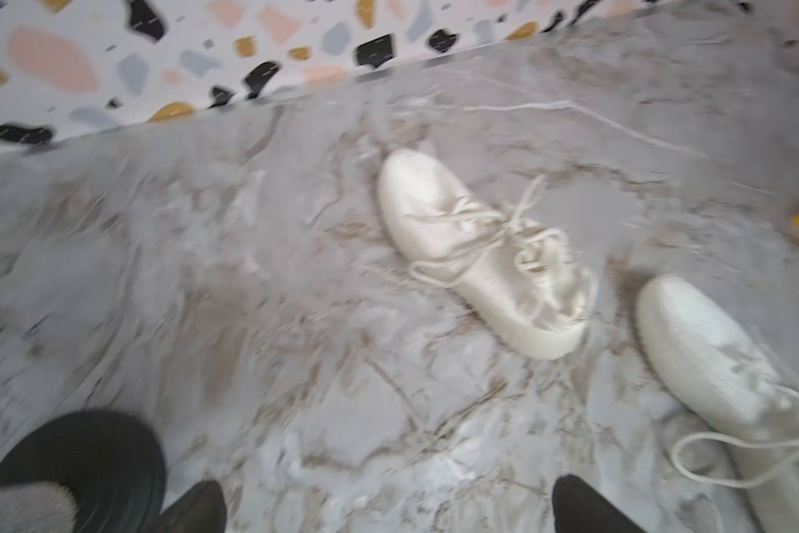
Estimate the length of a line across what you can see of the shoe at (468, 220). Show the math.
True size: about 22.2 cm
Opposite edges: (385, 161), (591, 308)
Apparent size = sqrt((591 - 385)^2 + (308 - 161)^2) = 253 px
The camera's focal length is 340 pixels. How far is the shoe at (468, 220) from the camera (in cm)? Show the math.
Distance = focal length * true size / apparent size = 340 * 22.2 / 253 = 29.8 cm
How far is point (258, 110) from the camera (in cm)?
39.2
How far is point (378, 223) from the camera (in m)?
0.35
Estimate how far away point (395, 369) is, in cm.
29.4
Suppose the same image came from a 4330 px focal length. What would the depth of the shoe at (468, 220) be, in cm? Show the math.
Distance = focal length * true size / apparent size = 4330 * 22.2 / 253 = 379.9 cm
